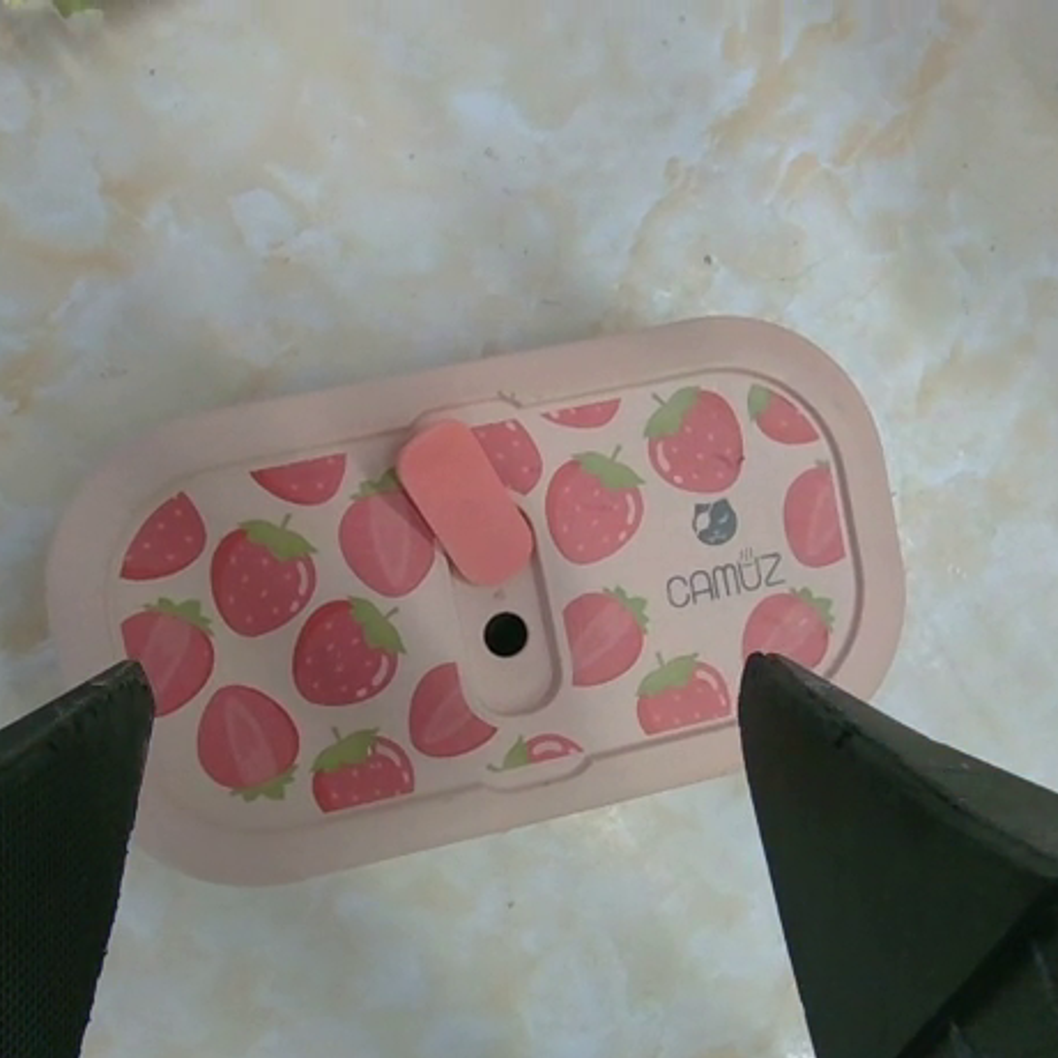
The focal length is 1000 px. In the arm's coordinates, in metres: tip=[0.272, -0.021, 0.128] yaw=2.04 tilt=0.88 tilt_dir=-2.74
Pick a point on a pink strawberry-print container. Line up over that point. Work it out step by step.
Pink strawberry-print container: at (403, 711)
Where the gripper would land: (426, 643)
Offset right in the picture ≈ -0.005 m
Offset up in the picture ≈ -0.015 m
Picture right, in the arm's axes = (cos(yaw), sin(yaw)) = (cos(2.04), sin(2.04)) = (-0.452, 0.892)
Picture up, in the arm's axes = (-sin(yaw), cos(yaw)) = (-0.892, -0.452)
Move = offset right × picture right + offset up × picture up = -0.005 × (-0.452, 0.892) + (-0.015) × (-0.892, -0.452) = (0.016, 0.002) m
New position = tip + move = (0.272, -0.021) + (0.016, 0.002) = (0.288, -0.019) m
Length of the move = √(0.016² + 0.002²) = 0.016 m
Lined up before the move (within 0.02 m)? 0.016 < 0.02, so yes
